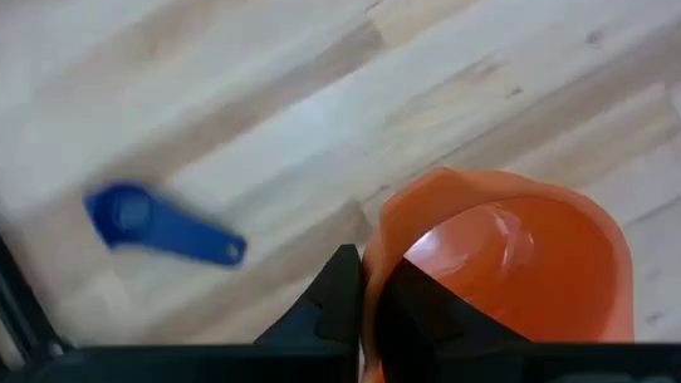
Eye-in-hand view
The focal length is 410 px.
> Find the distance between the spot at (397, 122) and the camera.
13.5 in
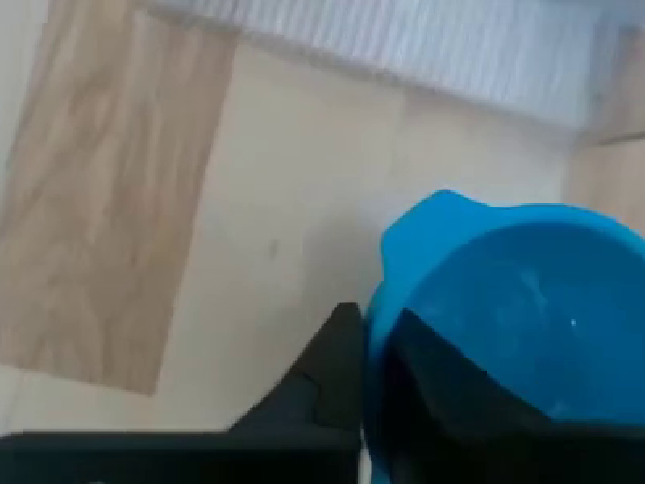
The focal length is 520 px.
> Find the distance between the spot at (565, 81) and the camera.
5.4 in
